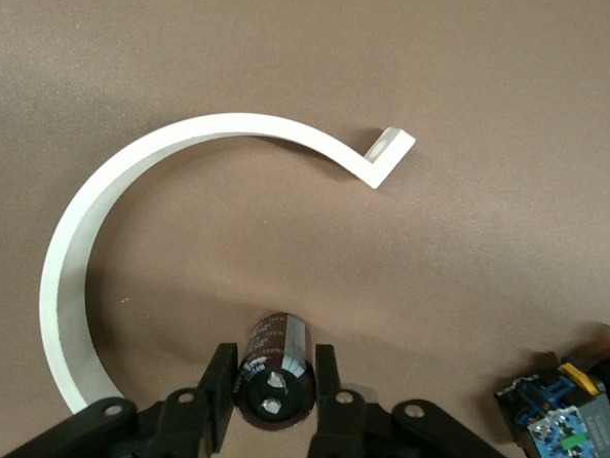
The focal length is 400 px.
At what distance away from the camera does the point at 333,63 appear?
0.555ft

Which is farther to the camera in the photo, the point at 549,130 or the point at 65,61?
the point at 549,130

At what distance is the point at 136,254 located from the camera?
6.74 inches

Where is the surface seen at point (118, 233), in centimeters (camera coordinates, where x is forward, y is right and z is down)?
(16.9, -8.0, 0.2)

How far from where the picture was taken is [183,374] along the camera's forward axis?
0.181 m

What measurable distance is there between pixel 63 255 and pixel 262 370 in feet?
0.285

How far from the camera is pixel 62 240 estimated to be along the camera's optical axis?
5.80 inches

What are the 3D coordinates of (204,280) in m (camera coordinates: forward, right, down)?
(0.176, -0.045, 0.023)

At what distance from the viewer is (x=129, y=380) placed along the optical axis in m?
0.179

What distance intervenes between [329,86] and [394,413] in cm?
12.8

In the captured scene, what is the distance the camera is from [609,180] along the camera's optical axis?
0.187m

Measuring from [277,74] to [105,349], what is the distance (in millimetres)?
143

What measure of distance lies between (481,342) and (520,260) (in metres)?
0.044

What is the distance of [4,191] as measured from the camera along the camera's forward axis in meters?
0.163

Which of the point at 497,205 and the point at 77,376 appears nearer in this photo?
the point at 77,376

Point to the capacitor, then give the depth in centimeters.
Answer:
(271,369), 13.3 centimeters

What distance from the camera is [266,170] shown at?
172mm
